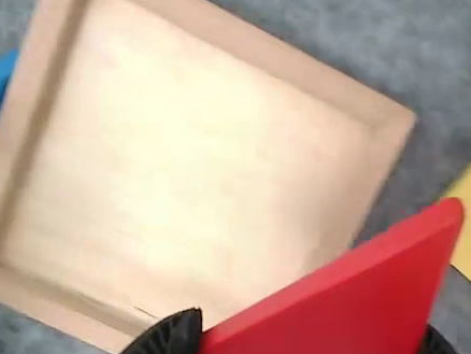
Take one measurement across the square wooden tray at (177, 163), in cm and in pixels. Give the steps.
Physical span ≈ 12.6 cm
Opposite edges: (94, 344), (244, 22)
Span in the image = √((244 − 94)² + (344 − 22)²) = 355 px
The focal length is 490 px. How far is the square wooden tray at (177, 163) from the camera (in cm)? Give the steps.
Distance = focal length × physical span / span in the image = 490 × 12.6 / 355 = 17.4 cm
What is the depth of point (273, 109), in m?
0.17
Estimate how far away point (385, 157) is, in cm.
16.3
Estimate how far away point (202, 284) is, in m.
0.18
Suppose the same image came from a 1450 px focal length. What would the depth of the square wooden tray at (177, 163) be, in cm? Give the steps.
Distance = focal length × physical span / span in the image = 1450 × 12.6 / 355 = 51.5 cm
